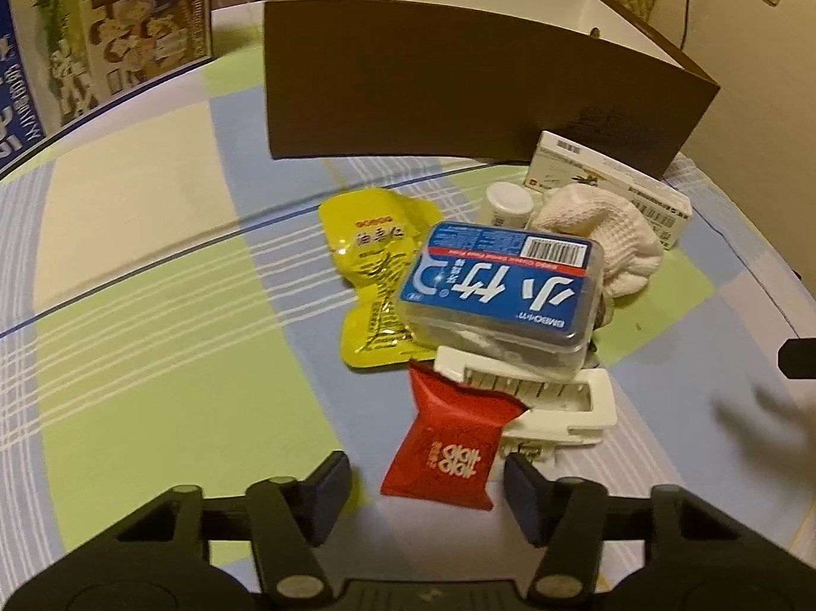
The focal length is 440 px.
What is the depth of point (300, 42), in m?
0.198
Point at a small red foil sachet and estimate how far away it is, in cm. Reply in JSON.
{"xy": [446, 454], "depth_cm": 15.6}
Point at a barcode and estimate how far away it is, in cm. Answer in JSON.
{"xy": [541, 249], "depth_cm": 18.0}
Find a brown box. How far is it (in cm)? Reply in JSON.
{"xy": [360, 75], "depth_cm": 22.7}
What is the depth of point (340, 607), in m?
0.056
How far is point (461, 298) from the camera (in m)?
0.179
